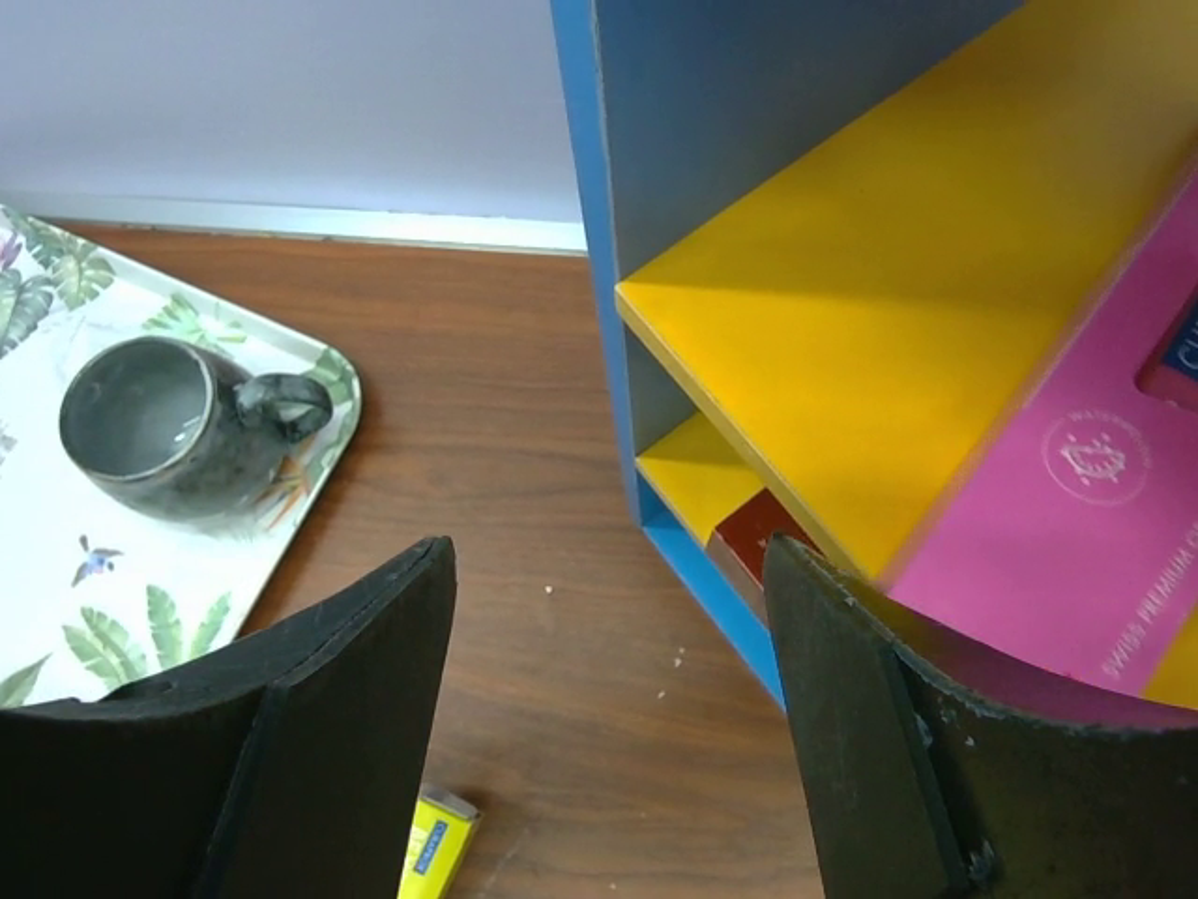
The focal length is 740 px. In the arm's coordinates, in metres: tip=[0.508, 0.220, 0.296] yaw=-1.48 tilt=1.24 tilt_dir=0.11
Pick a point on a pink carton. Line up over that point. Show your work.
Pink carton: pixel (1058, 557)
Spot straight below the gripper: (643, 668)
Error right in the picture ≈ 0.071 m
Error up in the picture ≈ -0.011 m (as if seen from straight overhead; perspective puts the point's pixel above the landing spot)
Picture right, in the arm's axes = (cos(yaw), sin(yaw)) = (cos(-1.48), sin(-1.48)) = (0.091, -0.996)
Picture up, in the arm's axes = (-sin(yaw), cos(yaw)) = (0.996, 0.091)
Move = error right · picture right + error up · picture up = 0.071 · (0.091, -0.996) + (-0.011) · (0.996, 0.091) = (-0.004, -0.072) m
New position = tip + move = (0.508, 0.220) + (-0.004, -0.072) = (0.504, 0.148) m
Length of the move = √((-0.004)² + (-0.072)²) = 0.072 m
Lined up to begin with (within 0.02 m)? 0.072 ≥ 0.02, so no
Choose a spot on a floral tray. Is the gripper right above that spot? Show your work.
Floral tray: pixel (115, 594)
Spot straight below the gripper: (643, 668)
Error right in the picture ≈ -0.310 m
Error up in the picture ≈ 0.040 m
Picture right, in the arm's axes = (cos(yaw), sin(yaw)) = (cos(-1.48), sin(-1.48)) = (0.091, -0.996)
Picture up, in the arm's axes = (-sin(yaw), cos(yaw)) = (0.996, 0.091)
Move = error right · picture right + error up · picture up = -0.310 · (0.091, -0.996) + 0.040 · (0.996, 0.091) = (0.012, 0.312) m
New position = tip + move = (0.508, 0.220) + (0.012, 0.312) = (0.520, 0.532) m
Length of the move = √(0.012² + 0.312²) = 0.312 m
Lined up (within 0.02 m)? 0.312 ≥ 0.02, so no
